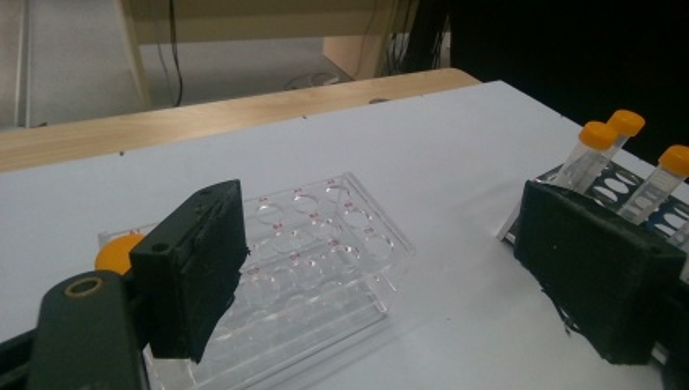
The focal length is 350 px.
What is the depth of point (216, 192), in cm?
8.6
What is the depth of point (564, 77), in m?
1.09
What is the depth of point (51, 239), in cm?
25.7
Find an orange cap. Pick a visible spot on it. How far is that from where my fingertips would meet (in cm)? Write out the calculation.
Where the fingertips would meet: pixel (375, 201), depth ≈ 11.2 cm
Orange cap: pixel (597, 135), depth ≈ 23.7 cm
Ahead = object depth − fingertip depth = 23.7 − 11.2 = 12.5 cm
Right of the fingertips ≈ 16.2 cm
Down from the fingertips ≈ -4.2 cm
Distance = √(ahead² + right² + down²) = √(12.5² + 16.2² + (-4.2)²) = 20.9 cm
